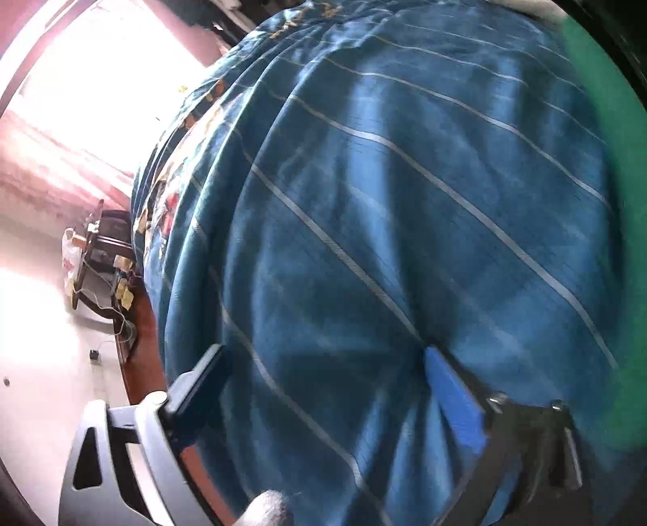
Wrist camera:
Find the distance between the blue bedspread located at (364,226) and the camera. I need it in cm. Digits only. 11.5
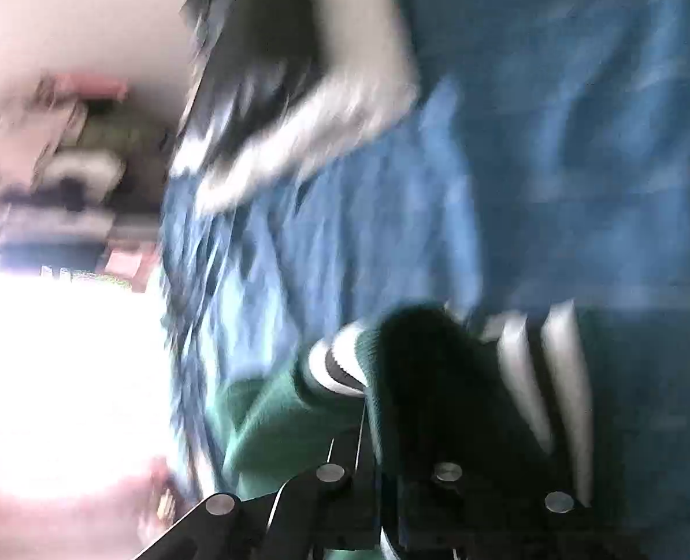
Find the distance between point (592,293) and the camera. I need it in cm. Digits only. 14.1
